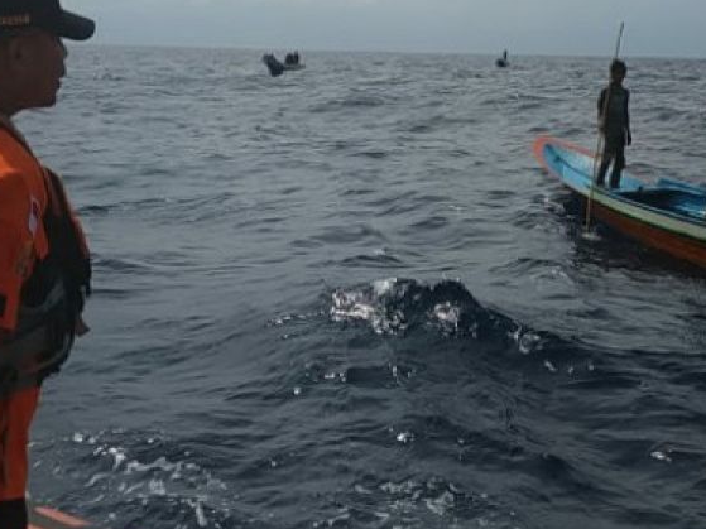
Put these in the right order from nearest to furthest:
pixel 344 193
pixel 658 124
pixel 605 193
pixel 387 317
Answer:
pixel 387 317 < pixel 605 193 < pixel 344 193 < pixel 658 124

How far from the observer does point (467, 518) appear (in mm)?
6693

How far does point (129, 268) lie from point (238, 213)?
477 centimetres

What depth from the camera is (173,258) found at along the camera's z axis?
14979mm

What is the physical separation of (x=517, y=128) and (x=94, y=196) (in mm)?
19123

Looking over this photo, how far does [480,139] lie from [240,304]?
21.1 metres

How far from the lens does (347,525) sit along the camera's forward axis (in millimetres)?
6647

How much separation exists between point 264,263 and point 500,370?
5.69 metres

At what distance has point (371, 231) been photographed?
16.6 m

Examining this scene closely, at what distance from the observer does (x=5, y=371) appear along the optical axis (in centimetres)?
248

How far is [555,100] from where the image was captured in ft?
169

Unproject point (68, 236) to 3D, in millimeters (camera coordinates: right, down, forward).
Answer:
(-737, -78, 2703)

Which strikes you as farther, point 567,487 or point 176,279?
point 176,279

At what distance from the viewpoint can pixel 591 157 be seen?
19298mm

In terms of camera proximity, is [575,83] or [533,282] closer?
[533,282]

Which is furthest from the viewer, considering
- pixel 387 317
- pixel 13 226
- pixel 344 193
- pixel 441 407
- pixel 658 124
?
pixel 658 124

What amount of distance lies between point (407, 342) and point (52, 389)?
3.33 meters

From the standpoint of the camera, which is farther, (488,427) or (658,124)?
(658,124)

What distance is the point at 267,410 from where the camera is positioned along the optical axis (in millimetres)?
8650

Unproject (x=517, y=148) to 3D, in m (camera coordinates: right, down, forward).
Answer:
(4.91, -3.47, 29.30)

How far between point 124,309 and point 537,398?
17.6 feet

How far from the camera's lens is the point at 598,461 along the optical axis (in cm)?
743

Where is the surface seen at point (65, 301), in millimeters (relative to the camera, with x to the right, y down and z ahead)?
(-743, 90, 2706)
